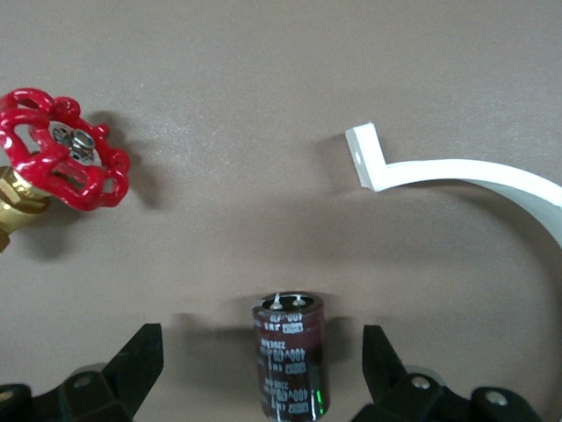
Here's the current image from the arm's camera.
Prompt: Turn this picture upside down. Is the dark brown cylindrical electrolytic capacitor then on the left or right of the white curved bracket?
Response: Right.

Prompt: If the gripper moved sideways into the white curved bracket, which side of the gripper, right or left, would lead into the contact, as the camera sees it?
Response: Right.

